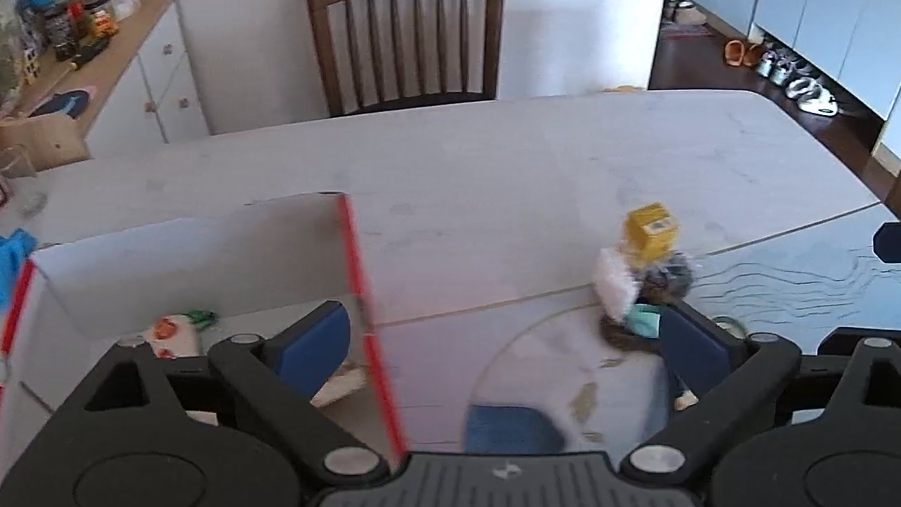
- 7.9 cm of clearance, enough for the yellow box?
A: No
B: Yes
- B
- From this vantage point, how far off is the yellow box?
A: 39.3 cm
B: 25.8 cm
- A
